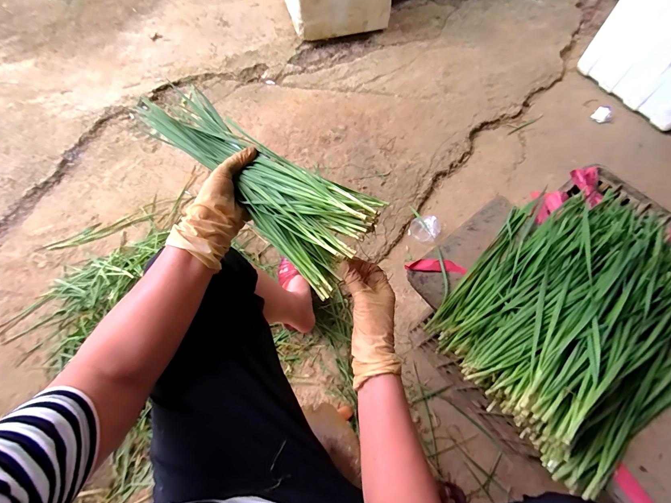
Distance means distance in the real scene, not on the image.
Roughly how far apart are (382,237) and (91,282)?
2.390ft

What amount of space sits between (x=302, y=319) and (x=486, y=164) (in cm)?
74.5

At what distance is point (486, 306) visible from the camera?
1.534ft

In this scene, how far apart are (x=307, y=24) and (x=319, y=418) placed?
1202 mm

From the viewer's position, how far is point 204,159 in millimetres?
401

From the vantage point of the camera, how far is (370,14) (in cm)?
109.0

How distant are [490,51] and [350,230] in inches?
46.24

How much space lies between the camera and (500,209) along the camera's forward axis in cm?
57.8

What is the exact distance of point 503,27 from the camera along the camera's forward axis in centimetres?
117.6

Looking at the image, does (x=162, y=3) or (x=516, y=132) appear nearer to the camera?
(x=516, y=132)

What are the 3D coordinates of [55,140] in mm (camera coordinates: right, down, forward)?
(-836, -332, 925)

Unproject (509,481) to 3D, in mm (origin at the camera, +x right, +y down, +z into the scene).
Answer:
(358, 475, 650)

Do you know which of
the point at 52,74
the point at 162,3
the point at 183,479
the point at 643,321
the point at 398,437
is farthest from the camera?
the point at 162,3

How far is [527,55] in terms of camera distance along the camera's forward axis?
3.677 ft

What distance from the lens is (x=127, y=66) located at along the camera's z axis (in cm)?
112.9

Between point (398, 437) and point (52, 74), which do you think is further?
point (52, 74)

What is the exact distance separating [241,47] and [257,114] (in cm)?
37.1

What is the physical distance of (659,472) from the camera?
410mm

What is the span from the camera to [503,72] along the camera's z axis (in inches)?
42.73

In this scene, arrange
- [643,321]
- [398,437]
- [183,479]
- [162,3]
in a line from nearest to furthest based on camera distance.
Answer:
[398,437] → [183,479] → [643,321] → [162,3]

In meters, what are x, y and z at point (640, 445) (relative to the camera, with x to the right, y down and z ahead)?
(0.404, 0.257, 0.419)

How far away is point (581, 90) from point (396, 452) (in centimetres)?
133.5
